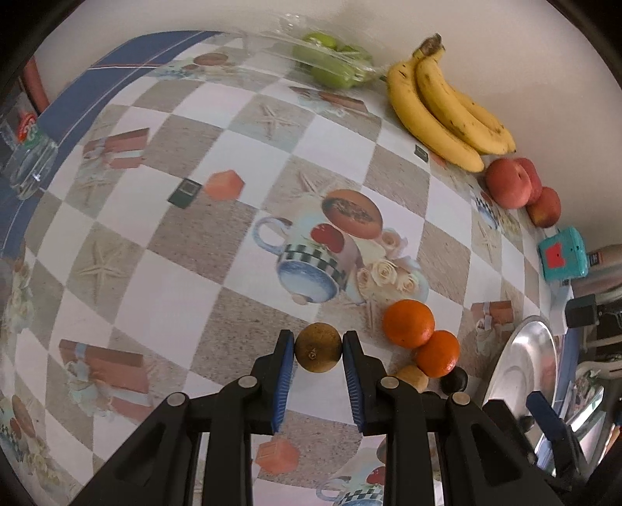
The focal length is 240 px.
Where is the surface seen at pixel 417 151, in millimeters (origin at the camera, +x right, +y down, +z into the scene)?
(114, -136, 224)

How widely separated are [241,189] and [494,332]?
11.01 inches

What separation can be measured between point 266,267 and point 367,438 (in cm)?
14.6

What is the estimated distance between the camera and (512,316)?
0.213 meters

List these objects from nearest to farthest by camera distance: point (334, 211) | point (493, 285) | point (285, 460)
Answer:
point (285, 460) → point (334, 211) → point (493, 285)

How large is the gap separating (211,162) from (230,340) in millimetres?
137

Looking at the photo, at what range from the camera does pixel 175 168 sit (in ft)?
0.508

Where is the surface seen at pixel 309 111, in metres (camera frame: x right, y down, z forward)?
(-0.006, -0.161, 0.198)

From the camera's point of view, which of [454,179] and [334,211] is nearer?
[334,211]

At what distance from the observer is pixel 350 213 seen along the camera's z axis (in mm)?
183

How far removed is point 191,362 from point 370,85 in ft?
1.217

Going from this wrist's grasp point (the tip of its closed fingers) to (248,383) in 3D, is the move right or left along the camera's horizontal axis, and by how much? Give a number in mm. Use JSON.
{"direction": "left", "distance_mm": 23}

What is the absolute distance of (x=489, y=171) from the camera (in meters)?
0.239

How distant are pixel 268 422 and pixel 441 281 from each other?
184 millimetres

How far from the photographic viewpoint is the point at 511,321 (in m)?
0.210

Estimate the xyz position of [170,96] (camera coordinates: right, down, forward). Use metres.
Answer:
(-0.152, -0.185, 0.163)

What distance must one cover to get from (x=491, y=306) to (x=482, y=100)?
0.316 metres

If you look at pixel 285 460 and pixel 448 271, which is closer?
pixel 285 460

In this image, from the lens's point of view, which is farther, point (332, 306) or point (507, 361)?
point (507, 361)

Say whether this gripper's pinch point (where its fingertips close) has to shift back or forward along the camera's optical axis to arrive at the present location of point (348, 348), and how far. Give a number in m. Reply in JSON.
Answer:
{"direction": "back", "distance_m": 0.028}

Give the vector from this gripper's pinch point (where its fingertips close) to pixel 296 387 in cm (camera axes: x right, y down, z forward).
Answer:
(-1.2, 4.0, 1.3)

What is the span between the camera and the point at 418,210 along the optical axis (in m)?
0.201

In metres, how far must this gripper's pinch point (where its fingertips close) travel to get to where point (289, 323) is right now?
0.028

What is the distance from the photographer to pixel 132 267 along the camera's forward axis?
0.436ft

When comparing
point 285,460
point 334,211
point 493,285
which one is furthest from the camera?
point 493,285

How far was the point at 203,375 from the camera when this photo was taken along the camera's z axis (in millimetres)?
131

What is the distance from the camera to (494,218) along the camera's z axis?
23.9cm
